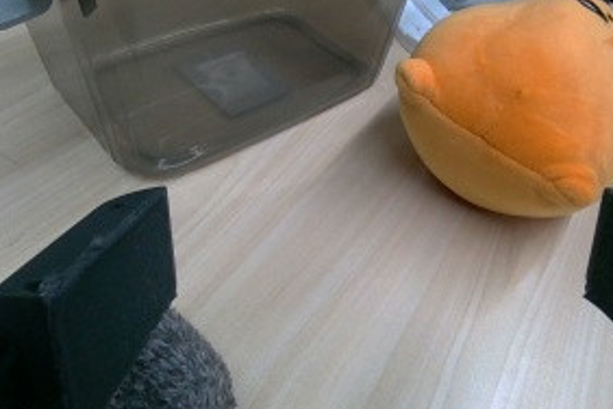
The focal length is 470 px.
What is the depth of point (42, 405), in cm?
6.2
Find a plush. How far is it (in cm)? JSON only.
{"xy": [522, 92], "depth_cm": 21.4}
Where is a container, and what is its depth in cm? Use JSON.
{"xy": [211, 31], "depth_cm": 20.9}
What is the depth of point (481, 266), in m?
0.246
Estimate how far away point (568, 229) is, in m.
0.273
